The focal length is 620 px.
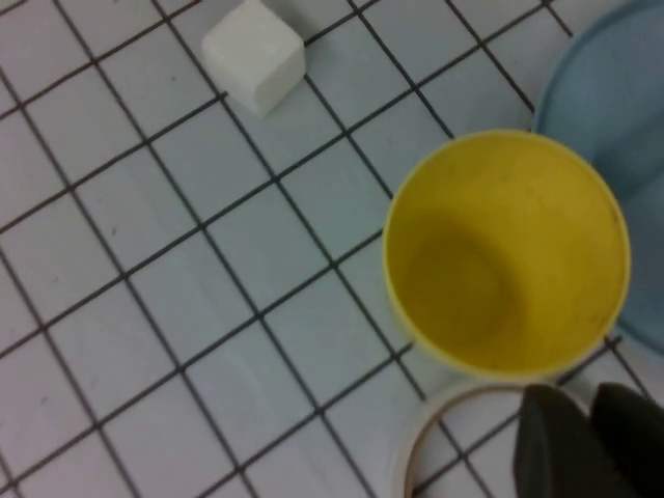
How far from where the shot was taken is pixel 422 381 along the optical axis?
0.275 meters

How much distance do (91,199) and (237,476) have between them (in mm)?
146

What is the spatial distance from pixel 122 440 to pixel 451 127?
213mm

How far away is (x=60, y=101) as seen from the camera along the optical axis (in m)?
0.313

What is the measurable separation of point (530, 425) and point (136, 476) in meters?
0.214

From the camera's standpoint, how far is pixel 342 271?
29.4cm

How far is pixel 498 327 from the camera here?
28.6cm

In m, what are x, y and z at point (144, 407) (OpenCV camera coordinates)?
(-0.079, 0.067, 0.280)

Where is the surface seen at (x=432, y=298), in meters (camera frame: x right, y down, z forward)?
(0.050, 0.020, 0.291)

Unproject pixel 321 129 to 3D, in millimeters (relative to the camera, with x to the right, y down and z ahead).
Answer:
(-1, -63, 311)

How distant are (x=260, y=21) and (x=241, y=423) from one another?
0.611 ft

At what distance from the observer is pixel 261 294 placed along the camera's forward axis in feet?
0.956

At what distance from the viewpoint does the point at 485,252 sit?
293 mm

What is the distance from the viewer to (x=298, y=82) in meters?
0.315

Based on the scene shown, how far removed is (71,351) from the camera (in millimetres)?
285

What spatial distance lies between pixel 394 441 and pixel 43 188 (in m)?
0.202

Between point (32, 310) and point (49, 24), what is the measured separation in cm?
14.7

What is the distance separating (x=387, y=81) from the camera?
1.042 ft
